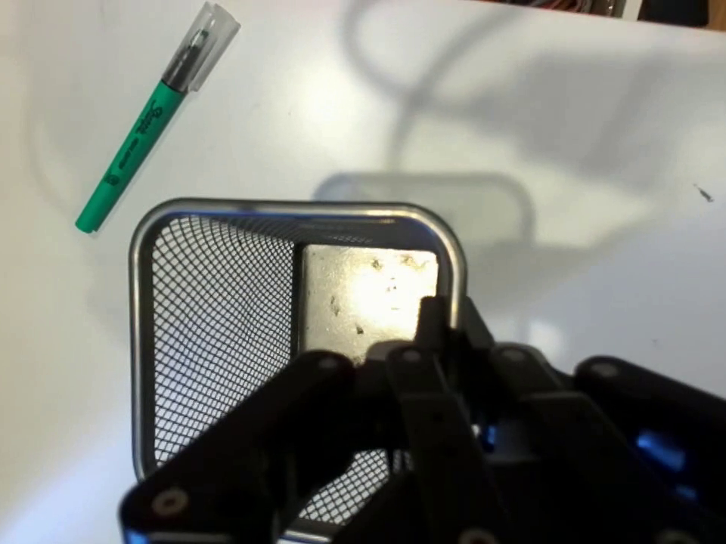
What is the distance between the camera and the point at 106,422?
32.9cm

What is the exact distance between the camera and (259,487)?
0.09 metres

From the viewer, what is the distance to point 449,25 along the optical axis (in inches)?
9.57

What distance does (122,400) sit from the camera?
323 mm

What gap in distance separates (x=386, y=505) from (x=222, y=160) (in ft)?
0.73

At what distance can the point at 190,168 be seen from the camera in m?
0.28

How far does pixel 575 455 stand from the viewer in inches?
3.53

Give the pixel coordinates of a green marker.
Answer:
(133,154)

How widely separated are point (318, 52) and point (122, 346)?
19.5 cm

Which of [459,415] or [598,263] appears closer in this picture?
[459,415]

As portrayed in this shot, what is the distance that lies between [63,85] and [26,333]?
0.483 feet

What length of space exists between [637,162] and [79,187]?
0.899 ft

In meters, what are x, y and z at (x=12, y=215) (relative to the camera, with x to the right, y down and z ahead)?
(-0.196, -0.031, 0.302)

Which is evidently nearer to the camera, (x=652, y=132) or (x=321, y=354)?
(x=321, y=354)

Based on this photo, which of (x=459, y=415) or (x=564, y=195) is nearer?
(x=459, y=415)

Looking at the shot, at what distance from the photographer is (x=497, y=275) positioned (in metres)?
0.27

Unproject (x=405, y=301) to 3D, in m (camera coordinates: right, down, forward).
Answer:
(0.020, 0.014, 0.265)

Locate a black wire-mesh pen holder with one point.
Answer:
(215, 303)

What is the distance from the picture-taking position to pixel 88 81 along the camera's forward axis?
0.28m
